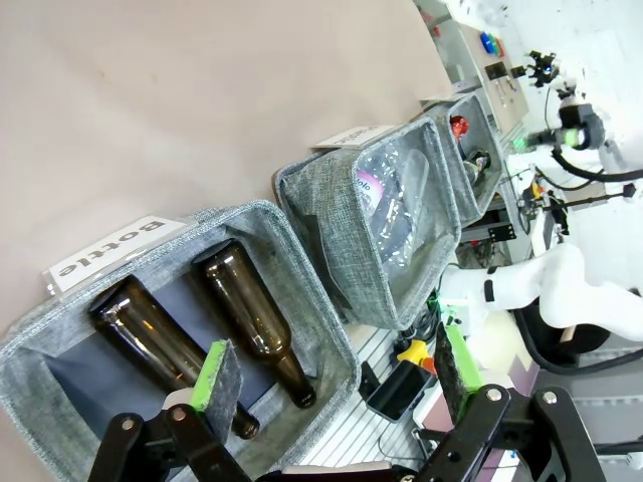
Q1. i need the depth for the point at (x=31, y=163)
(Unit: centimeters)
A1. About 23.8 cm.

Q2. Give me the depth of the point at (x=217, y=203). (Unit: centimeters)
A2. Maybe 37.4 cm.

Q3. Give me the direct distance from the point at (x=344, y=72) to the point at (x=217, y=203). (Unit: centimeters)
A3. Roughly 33.9 cm.

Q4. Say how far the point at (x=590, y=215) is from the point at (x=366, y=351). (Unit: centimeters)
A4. About 294.4 cm apart.

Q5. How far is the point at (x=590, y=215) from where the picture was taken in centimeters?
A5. The depth is 256.5 cm.

